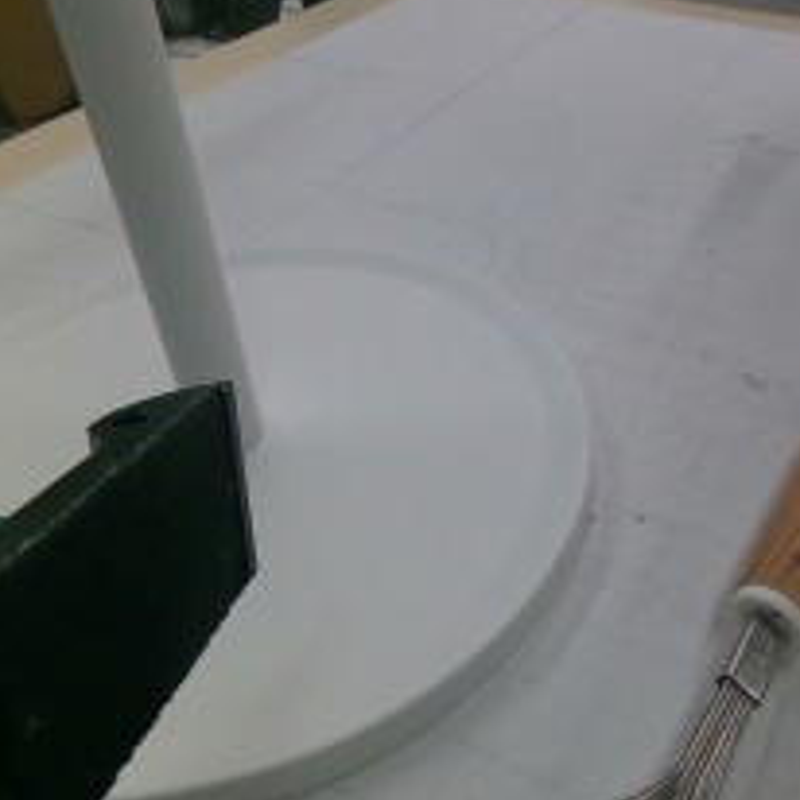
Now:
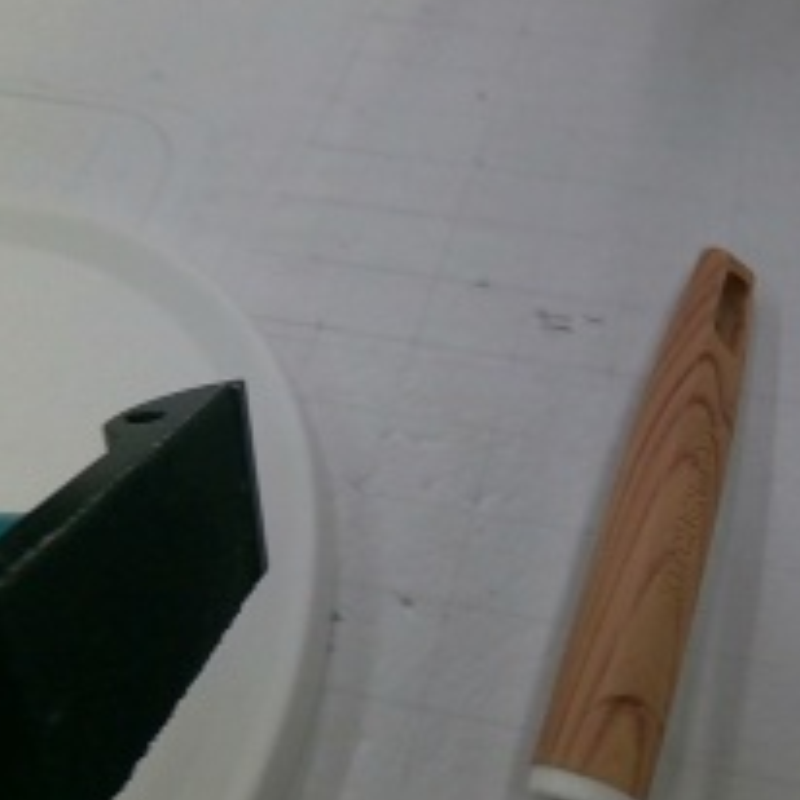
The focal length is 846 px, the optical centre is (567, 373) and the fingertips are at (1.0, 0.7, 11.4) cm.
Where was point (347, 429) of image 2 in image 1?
[605, 417]
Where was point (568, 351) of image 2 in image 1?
[765, 400]
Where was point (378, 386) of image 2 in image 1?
[629, 398]
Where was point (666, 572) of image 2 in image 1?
out of view
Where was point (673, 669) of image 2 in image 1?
out of view
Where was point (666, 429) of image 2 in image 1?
out of view
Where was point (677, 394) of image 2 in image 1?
out of view
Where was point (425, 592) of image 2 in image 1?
[654, 516]
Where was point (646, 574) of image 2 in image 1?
out of view
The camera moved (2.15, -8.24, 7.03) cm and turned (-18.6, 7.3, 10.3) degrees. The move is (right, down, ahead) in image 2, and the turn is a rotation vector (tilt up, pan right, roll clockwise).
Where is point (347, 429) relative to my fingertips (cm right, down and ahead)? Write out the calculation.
Match in image 1: (605, 417)
Lens distortion: small
With the camera's turn undone = (605, 417) rotated by (18.6, -7.3, -10.3) degrees = (478, 139)
Disparity in y = 139 - 429 = -290 px
Pixels from centre = 139 - 373 = -234 px
Depth = (focal length · move down - pixels from centre · move ahead) / disparity = (846 · (-8.24) - (-234) · 7.03) / (-290) = (-6971.04 - (-1645.02)) / (-290) = -5326.02 / (-290) = 18.4 cm
Right of the camera = (x - centre x) · depth / focal length = (347 - 567) · 18.4 / 846 = -4.8 cm
Down from the camera = (y - centre y) · depth / focal length = (429 - 373) · 18.4 / 846 = 1.2 cm
Offset = (right, down, depth) - fingertips = (-4.8, 1.2, 18.4) - (1.0, 0.7, 11.4) = (-5.8, 0.5, 7.0) cm
If I closed now, would that point be between the fingertips? no
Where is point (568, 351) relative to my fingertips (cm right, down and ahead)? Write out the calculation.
Match in image 1: (765, 400)
Lens distortion: small
With the camera's turn undone = (765, 400) rotated by (18.6, -7.3, -10.3) degrees = (637, 94)
Disparity in y = 94 - 351 = -257 px
Pixels from centre = 94 - 373 = -279 px
Depth = (focal length · move down - pixels from centre · move ahead) / disparity = (846 · (-8.24) - (-279) · 7.03) / (-257) = (-6971.04 - (-1961.37)) / (-257) = -5009.67 / (-257) = 19.5 cm
Right of the camera = (x - centre x) · depth / focal length = (568 - 567) · 19.5 / 846 = 0.0 cm
Down from the camera = (y - centre y) · depth / focal length = (351 - 373) · 19.5 / 846 = -0.5 cm
Offset = (right, down, depth) - fingertips = (0.0, -0.5, 19.5) - (1.0, 0.7, 11.4) = (-1.0, -1.2, 8.1) cm
If I closed now, would that point be between the fingertips? no
